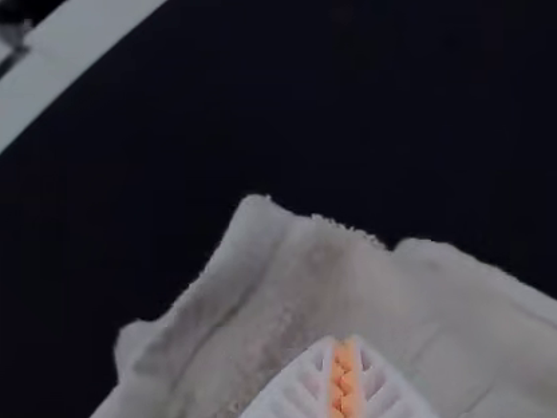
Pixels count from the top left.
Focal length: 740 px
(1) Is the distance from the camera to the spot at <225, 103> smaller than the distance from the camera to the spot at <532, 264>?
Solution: No.
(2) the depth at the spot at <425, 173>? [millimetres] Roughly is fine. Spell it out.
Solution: Two hundred ninety-four millimetres.
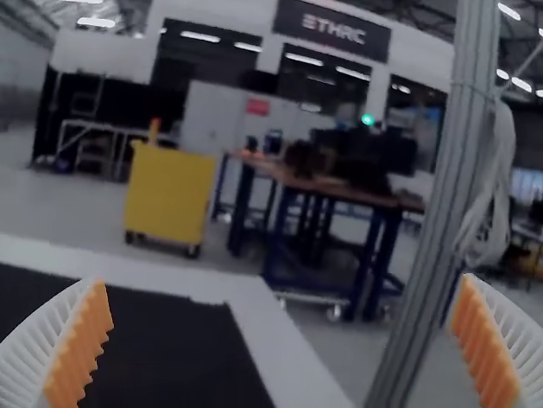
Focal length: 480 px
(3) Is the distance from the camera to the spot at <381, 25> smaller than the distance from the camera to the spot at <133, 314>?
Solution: No.
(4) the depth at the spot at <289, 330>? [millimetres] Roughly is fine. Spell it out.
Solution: Nine hundred eleven millimetres.
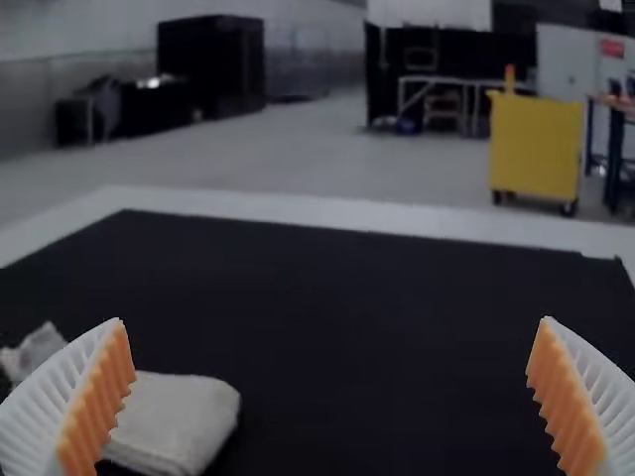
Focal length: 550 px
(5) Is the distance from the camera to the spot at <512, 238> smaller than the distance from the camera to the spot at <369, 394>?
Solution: No.
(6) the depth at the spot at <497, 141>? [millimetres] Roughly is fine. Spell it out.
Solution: Three thousand six hundred ninety-three millimetres.
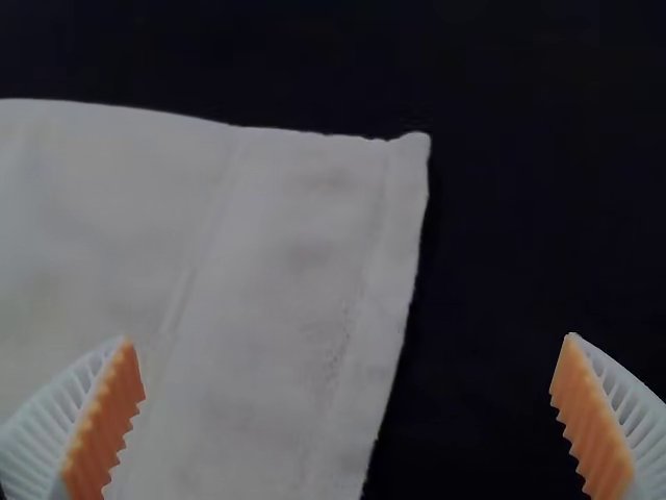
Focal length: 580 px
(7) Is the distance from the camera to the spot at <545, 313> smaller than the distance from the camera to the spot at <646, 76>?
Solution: Yes.
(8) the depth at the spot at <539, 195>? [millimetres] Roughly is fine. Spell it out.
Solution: Two hundred twenty-nine millimetres.
